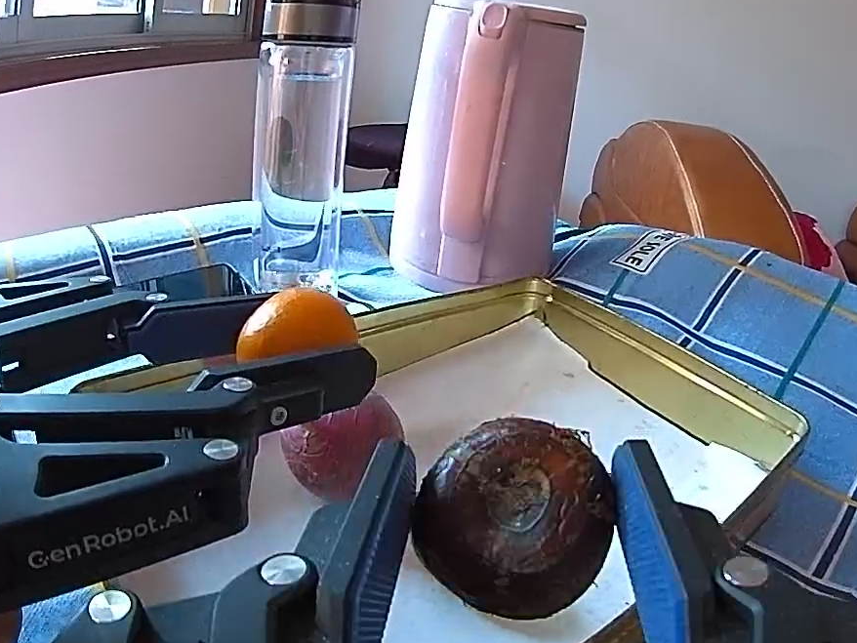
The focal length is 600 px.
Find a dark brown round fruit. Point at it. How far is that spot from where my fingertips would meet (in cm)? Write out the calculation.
Where the fingertips would meet: pixel (513, 465), depth ≈ 12.9 cm
Dark brown round fruit: pixel (514, 533), depth ≈ 10.5 cm
Forward = object depth - fingertip depth = 10.5 - 12.9 = -2.4 cm
Right of the fingertips ≈ 0.0 cm
Down from the fingertips ≈ 0.6 cm
Straight-line distance = sqrt(forward^2 + right^2 + down^2) = sqrt((-2.4)^2 + 0.0^2 + 0.6^2) = 2.5 cm
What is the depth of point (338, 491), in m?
0.214
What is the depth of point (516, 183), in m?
0.433
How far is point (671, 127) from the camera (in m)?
1.486
